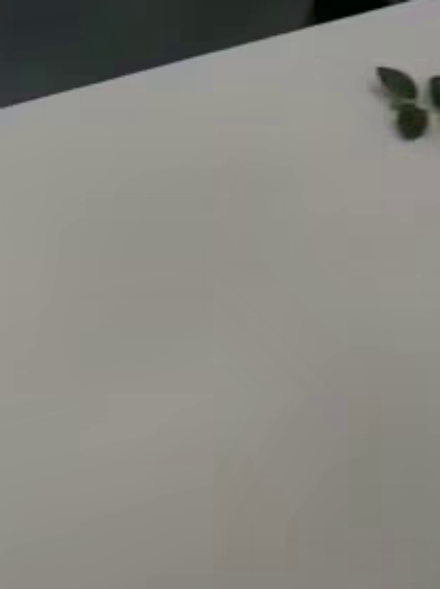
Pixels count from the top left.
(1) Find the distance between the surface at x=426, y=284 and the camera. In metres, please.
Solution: 0.603 metres or so.
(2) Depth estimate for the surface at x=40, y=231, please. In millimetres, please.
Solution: I'd estimate 558 millimetres.
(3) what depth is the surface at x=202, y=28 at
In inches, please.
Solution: Estimated at 95.9 inches.
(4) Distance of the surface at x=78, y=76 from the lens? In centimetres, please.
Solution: It's roughly 214.4 centimetres from the lens.
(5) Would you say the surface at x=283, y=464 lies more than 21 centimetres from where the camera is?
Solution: Yes.
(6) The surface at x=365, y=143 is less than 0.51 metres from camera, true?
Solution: No.
